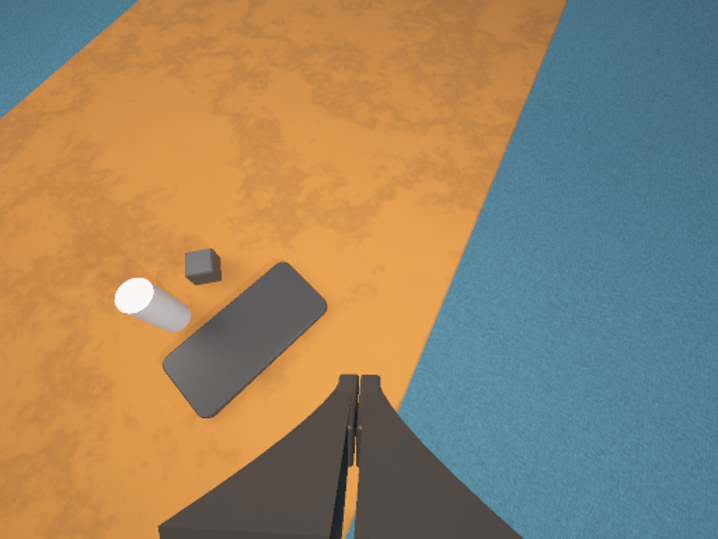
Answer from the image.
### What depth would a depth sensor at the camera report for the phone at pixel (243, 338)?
approximately 331 millimetres

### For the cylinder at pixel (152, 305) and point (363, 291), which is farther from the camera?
point (363, 291)

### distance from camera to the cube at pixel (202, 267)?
approximately 339 millimetres

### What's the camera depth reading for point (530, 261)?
approximately 1113 millimetres

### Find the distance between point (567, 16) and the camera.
approximately 1577 millimetres

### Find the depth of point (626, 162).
approximately 1266 millimetres

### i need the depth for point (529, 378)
approximately 977 millimetres

